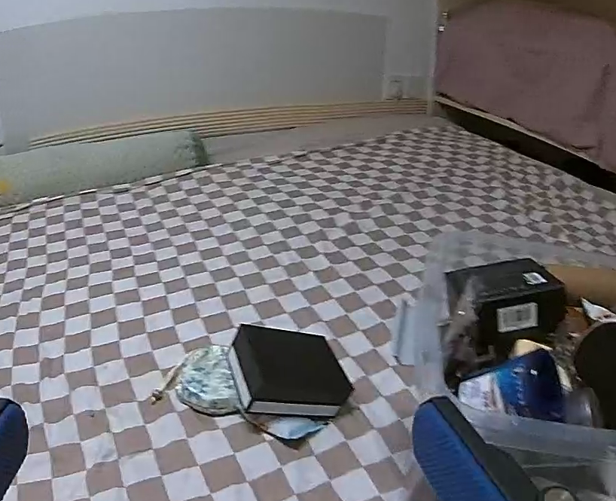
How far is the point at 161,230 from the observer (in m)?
0.829

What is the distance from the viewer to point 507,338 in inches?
14.47

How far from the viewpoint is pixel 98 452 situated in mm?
407

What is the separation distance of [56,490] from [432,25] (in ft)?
5.394

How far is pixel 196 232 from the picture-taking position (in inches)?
32.87

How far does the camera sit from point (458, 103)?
1.468 metres

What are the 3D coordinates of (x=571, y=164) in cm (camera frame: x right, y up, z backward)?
(79.5, 25.3, -119.7)

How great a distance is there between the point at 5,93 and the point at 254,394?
0.964 m

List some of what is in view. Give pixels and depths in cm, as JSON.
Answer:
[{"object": "black box", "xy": [289, 380], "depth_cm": 45.2}, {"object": "bed", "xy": [71, 325], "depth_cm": 57.2}]

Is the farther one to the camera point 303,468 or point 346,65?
point 346,65

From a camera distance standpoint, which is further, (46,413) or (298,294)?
(298,294)

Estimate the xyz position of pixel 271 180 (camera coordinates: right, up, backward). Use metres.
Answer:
(-0.081, 0.160, -1.051)

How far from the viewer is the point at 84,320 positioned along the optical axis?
0.585m

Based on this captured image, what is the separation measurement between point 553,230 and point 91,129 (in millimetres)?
1116

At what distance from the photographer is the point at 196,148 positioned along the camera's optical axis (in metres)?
1.147

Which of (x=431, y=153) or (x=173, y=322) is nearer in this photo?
(x=173, y=322)

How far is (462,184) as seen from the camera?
107.8cm

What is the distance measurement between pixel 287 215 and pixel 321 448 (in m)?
0.538
